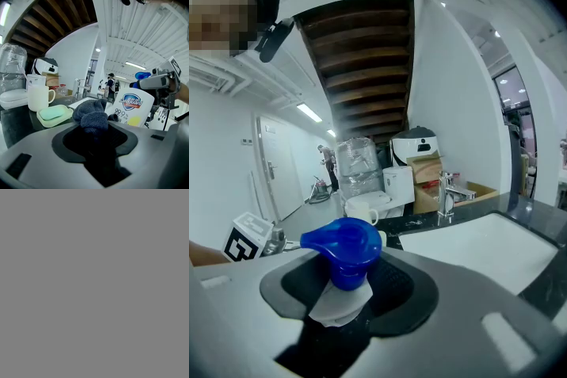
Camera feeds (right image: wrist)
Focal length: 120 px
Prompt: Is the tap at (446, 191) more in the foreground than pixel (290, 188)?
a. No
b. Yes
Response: b.

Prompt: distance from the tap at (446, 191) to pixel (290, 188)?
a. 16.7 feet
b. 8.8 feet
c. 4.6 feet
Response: b.

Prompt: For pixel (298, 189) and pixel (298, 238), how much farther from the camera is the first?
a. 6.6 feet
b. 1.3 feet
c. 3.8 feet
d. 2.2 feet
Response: c.

